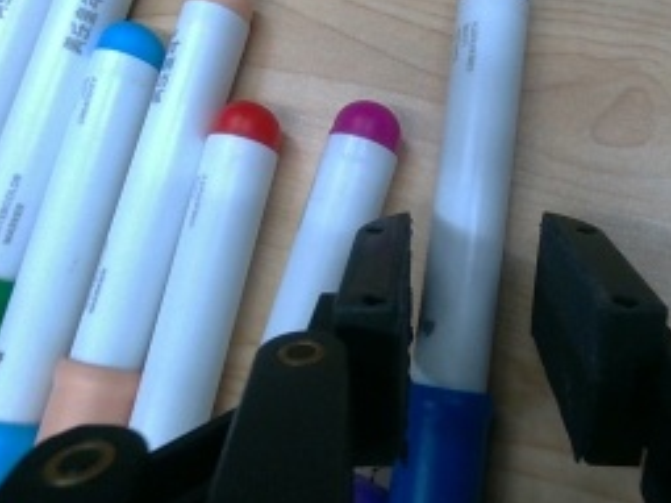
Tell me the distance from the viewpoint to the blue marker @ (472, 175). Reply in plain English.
The blue marker @ (472, 175) lies at roughly 10.7 cm from the camera.
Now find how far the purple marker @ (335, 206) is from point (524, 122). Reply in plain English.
Point (524, 122) and the purple marker @ (335, 206) sit about 4.5 cm from each other.
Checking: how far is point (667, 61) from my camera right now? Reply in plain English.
The camera sees point (667, 61) at a depth of 11.2 cm.
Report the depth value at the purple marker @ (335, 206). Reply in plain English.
Seen from the camera, the purple marker @ (335, 206) lies at a depth of 11.3 cm.
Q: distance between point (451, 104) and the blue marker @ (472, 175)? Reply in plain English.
The direct distance between point (451, 104) and the blue marker @ (472, 175) works out to 1.7 cm.
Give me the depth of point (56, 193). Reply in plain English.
The range from the camera to point (56, 193) is 13.0 cm.
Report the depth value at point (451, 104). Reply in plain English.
The photo places point (451, 104) at a depth of 11.3 cm.
